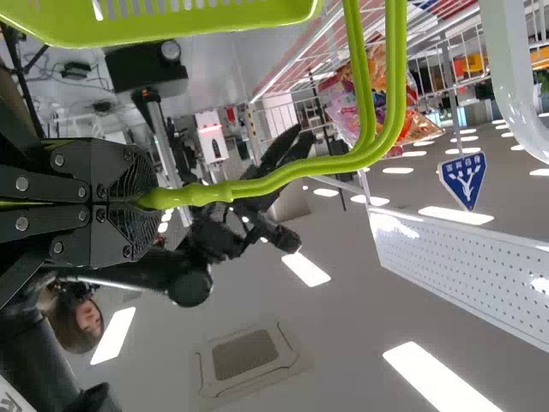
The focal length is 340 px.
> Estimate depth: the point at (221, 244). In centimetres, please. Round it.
around 56 cm
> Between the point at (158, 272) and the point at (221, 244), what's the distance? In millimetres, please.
around 108 mm
